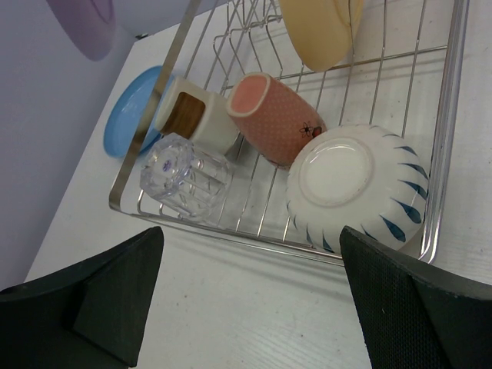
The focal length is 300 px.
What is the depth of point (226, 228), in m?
0.355
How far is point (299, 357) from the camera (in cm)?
26.0
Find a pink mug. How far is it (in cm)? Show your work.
Position in the image: (277, 122)
Endpoints: (248, 141), (294, 92)
Apparent span = √((294 - 248)² + (141 - 92)²) = 67 px
True span ≈ 5.7 cm
Depth = focal length · true span / apparent span = 300 · 5.7 / 67 = 25.5 cm
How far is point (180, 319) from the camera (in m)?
0.353
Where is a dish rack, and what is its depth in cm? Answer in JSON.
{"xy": [397, 82], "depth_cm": 30.1}
